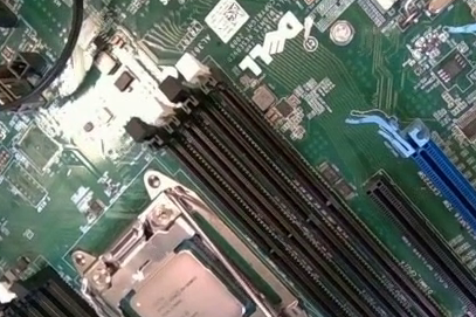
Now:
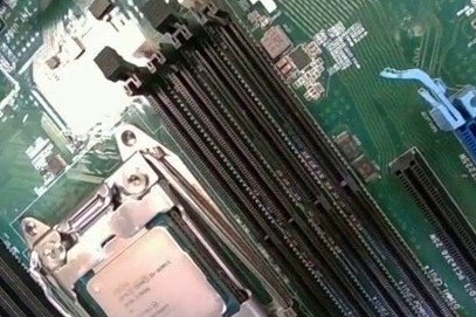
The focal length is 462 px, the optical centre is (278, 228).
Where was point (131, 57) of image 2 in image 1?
[153, 122]
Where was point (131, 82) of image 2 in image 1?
[154, 141]
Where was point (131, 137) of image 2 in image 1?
[156, 180]
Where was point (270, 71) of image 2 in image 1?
[261, 121]
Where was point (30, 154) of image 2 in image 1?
[75, 200]
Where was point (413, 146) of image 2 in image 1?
[380, 169]
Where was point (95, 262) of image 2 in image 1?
[135, 283]
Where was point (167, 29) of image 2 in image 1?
[179, 99]
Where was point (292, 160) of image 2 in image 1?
[286, 188]
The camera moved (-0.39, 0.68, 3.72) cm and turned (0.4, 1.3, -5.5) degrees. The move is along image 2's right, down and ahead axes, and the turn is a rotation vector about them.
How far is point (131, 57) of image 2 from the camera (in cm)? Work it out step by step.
Match in image 1: (153, 122)
Lens distortion: small
Corrected for the turn = (153, 122) rotated by (-0.4, -1.3, 5.5) degrees = (153, 113)
Shift in y = 113 - 57 = 56 px
Pixels from centre = 113 - 228 = -115 px
Depth = (focal length × move down - pixels from centre × move ahead) / shift = (462 × 0.68 - (-115) × 3.72) / 56 = (314.16 - (-427.8)) / 56 = 741.96 / 56 = 13.2 cm
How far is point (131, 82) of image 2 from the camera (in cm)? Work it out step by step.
Match in image 1: (154, 141)
Lens distortion: small
Corrected for the turn = (154, 141) rotated by (-0.4, -1.3, 5.5) degrees = (152, 132)
Shift in y = 132 - 82 = 50 px
Pixels from centre = 132 - 228 = -96 px
Depth = (focal length × move down - pixels from centre × move ahead) / shift = (462 × 0.68 - (-96) × 3.72) / 50 = (314.16 - (-357.12)) / 50 = 671.28 / 50 = 13.4 cm
